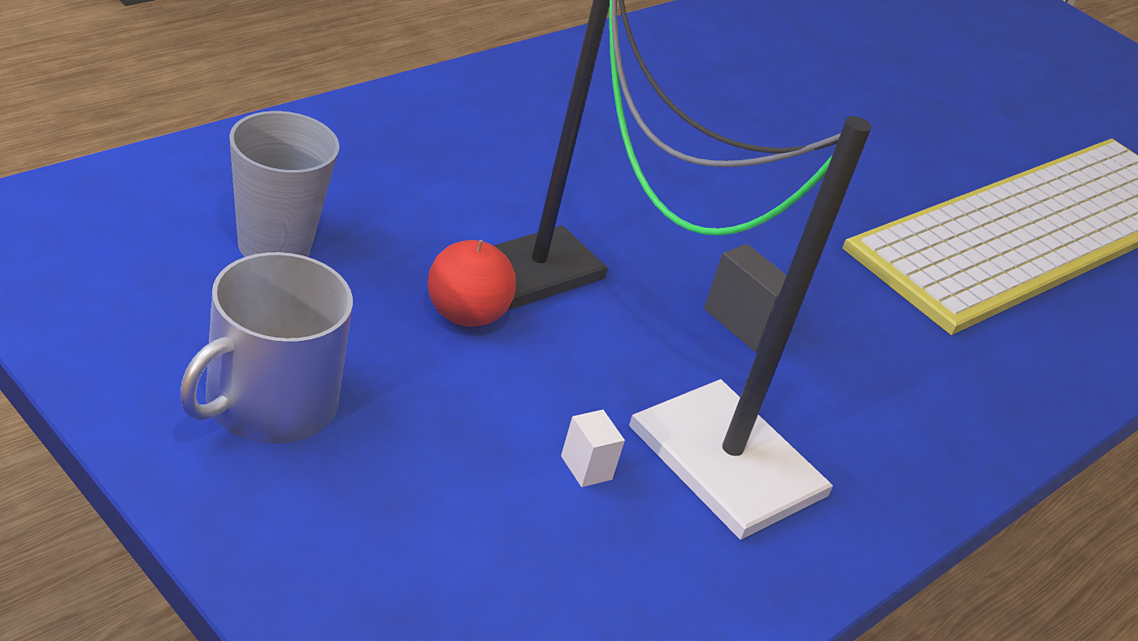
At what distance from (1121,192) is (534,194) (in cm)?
61.0

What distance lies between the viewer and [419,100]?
1.357 metres

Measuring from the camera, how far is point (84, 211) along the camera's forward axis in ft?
3.724

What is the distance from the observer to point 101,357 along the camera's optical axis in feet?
3.338

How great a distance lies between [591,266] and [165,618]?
72.9 cm

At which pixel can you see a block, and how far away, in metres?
[592,447], 0.993 metres

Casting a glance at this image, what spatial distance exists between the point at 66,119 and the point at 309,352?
1509 millimetres

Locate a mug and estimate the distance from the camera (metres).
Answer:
(267,368), 0.945 metres

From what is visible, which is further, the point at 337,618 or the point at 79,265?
the point at 79,265

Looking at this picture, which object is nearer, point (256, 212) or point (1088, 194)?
point (256, 212)

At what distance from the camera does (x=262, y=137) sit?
3.674 feet

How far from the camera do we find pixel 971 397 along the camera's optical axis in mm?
1185

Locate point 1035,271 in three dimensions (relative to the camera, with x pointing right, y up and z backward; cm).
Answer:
(42.0, 4.4, -131.8)

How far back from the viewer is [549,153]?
1333 millimetres

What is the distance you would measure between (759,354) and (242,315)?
358 mm

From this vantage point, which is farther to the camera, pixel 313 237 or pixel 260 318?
pixel 313 237

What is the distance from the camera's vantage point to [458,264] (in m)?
1.086

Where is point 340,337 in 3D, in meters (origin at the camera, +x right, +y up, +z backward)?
(-0.150, -0.012, -0.964)

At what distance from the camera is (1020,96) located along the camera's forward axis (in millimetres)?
1617
